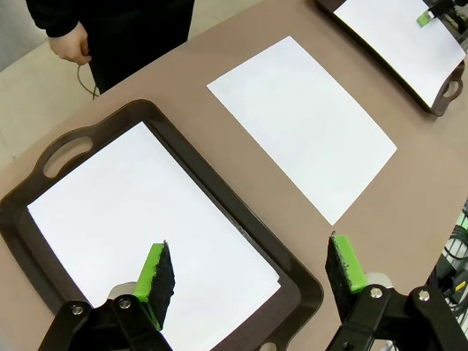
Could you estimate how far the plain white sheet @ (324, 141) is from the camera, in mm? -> approximately 513 mm
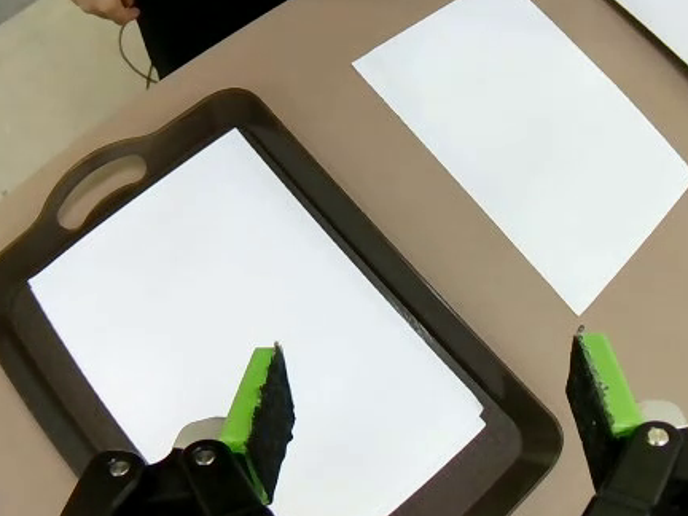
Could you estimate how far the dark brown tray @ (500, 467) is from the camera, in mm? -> approximately 405 mm
